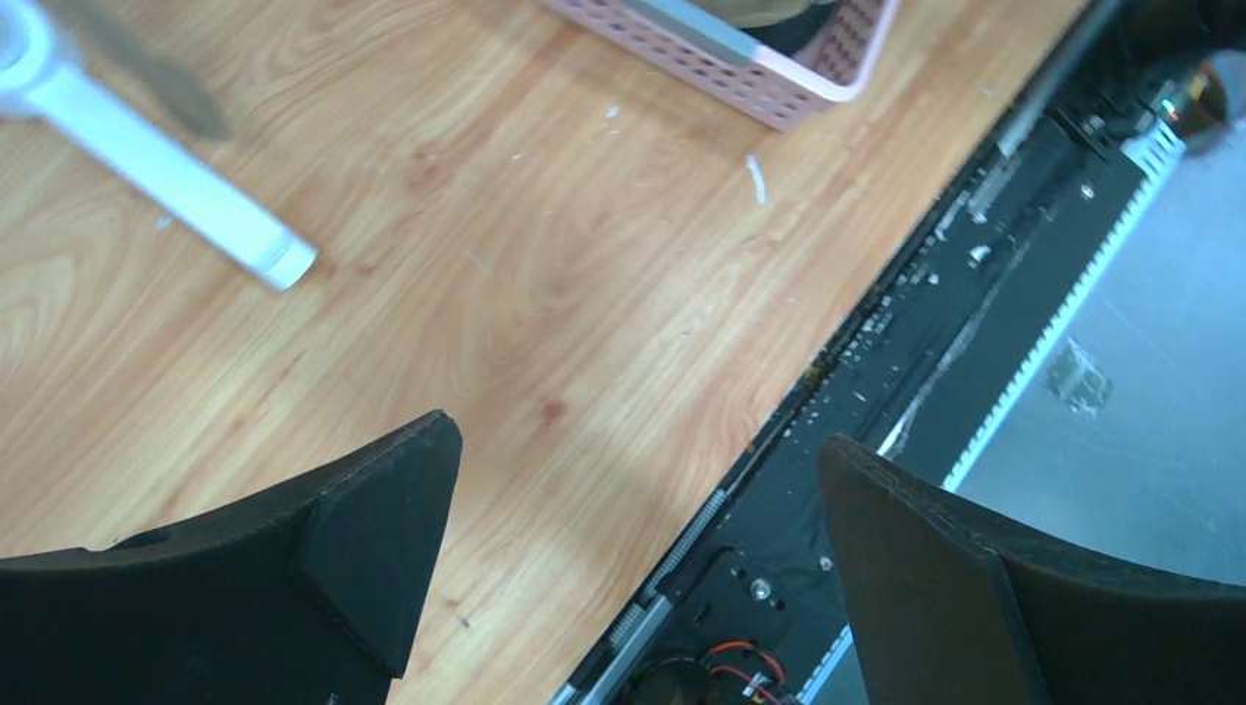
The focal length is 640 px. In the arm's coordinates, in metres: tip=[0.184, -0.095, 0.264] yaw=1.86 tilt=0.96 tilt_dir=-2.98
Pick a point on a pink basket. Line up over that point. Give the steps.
Pink basket: pixel (780, 87)
Where the gripper would land: (559, 416)
Offset right in the picture ≈ 0.121 m
Offset up in the picture ≈ 0.200 m
Picture right, in the arm's axes = (cos(yaw), sin(yaw)) = (cos(1.86), sin(1.86)) = (-0.285, 0.958)
Picture up, in the arm's axes = (-sin(yaw), cos(yaw)) = (-0.958, -0.285)
Move = offset right * picture right + offset up * picture up = 0.121 * (-0.285, 0.958) + 0.200 * (-0.958, -0.285) = (-0.226, 0.059) m
Target = tip + move = (0.184, -0.095) + (-0.226, 0.059) = (-0.042, -0.036) m
Length of the move = sqrt((-0.226)^2 + 0.059^2) = 0.234 m
Already lined up (within 0.02 m)? 0.234 >= 0.02, so no
